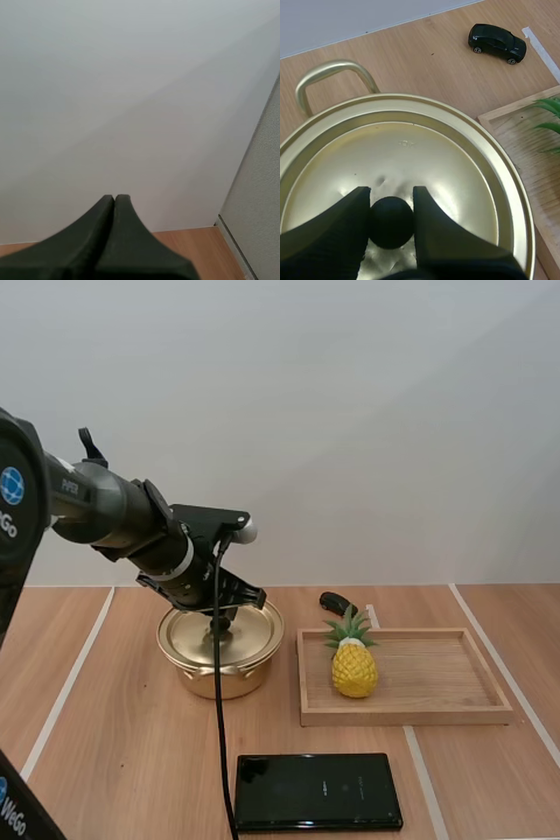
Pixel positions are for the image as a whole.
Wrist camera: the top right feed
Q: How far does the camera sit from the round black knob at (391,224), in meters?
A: 0.113 m
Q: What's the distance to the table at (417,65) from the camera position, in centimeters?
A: 25.6 cm
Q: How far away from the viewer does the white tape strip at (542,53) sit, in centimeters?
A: 27.7 cm
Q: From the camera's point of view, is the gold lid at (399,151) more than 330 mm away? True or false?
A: false
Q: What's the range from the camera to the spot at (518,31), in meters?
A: 0.284 m
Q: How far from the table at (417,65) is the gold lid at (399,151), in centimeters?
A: 14.0 cm
